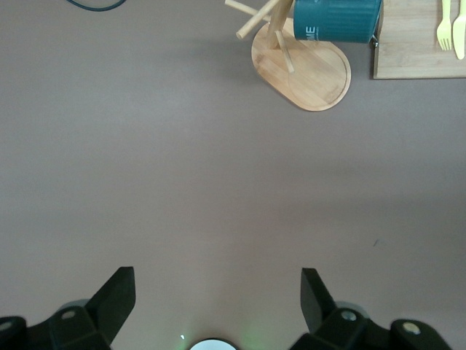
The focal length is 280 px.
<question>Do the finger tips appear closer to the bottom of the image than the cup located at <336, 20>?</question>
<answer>Yes.</answer>
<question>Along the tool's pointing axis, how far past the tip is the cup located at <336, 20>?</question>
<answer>The fingertips would come level with the cup located at <336, 20> after a forward move of 208 mm.</answer>
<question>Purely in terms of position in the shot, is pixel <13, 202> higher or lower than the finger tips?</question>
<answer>In the shot, pixel <13, 202> appears higher than the finger tips.</answer>
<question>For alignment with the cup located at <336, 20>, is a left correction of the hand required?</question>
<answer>No.</answer>
